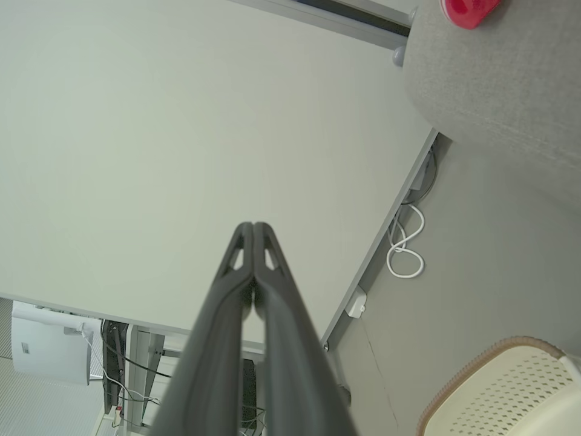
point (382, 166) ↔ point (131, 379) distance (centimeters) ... 132.4
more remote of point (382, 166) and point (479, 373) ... point (382, 166)
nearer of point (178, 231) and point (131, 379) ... point (178, 231)
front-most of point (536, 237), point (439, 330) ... point (536, 237)
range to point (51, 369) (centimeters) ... 117.0
